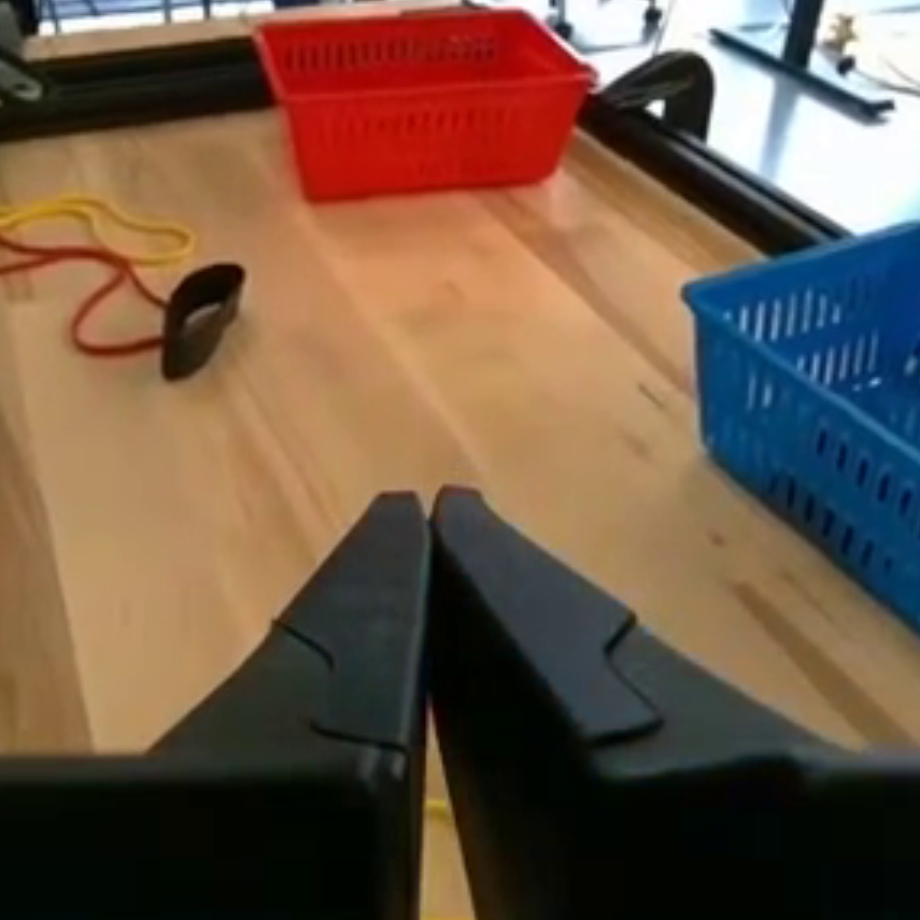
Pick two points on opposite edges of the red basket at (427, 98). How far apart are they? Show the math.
True size: about 14.0 cm
Edges: (287, 111), (586, 93)
Apparent size = sqrt((586 - 287)^2 + (111 - 93)^2) = 300 px
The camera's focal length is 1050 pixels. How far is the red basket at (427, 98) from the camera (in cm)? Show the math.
Distance from the camera = focal length * true size / apparent size = 1050 * 14.0 / 300 = 49.0 cm
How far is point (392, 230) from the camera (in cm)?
48.0
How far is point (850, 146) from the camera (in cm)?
268.9
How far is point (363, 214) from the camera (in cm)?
49.3
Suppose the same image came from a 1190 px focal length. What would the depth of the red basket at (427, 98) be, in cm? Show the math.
Distance from the camera = focal length * true size / apparent size = 1190 * 14.0 / 300 = 55.5 cm
